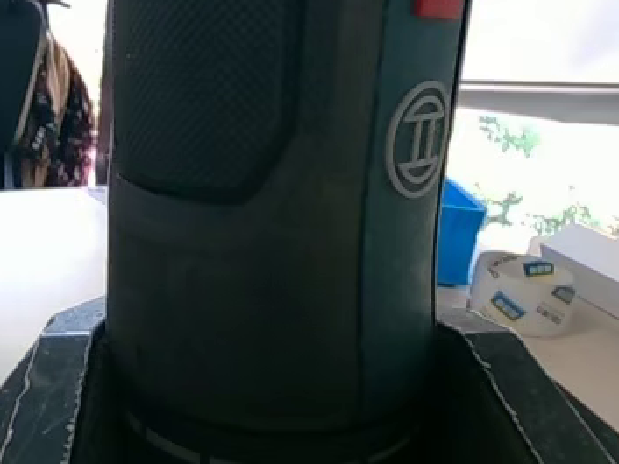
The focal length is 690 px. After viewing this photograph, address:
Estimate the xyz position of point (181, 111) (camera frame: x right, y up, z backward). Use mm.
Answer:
(-12, 12, -66)

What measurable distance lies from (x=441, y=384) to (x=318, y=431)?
1.7 centimetres

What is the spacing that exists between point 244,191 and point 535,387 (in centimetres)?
3.5

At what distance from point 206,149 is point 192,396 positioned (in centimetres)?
2.6

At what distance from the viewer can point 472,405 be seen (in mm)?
74

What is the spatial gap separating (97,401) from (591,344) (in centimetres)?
54.1

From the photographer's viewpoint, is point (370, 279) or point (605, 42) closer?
point (370, 279)

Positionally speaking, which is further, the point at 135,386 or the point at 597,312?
the point at 597,312

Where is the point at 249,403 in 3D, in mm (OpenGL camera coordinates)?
(-6, -18, -71)

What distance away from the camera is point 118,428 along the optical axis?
7.7cm

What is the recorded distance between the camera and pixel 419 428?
0.267 feet

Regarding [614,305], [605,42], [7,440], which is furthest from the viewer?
[605,42]

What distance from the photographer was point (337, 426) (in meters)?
0.072

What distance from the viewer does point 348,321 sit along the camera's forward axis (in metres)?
0.069

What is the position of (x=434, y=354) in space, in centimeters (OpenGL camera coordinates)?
(1.4, -1.4, -8.2)

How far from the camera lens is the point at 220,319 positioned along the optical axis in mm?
68

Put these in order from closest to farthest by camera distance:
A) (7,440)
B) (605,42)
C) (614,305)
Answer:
(7,440), (614,305), (605,42)

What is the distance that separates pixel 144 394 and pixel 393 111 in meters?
0.040

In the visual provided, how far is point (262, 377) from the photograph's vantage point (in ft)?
0.229

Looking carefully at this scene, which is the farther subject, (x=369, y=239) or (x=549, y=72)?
(x=549, y=72)

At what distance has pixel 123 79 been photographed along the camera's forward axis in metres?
0.069

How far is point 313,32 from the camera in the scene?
0.062 meters
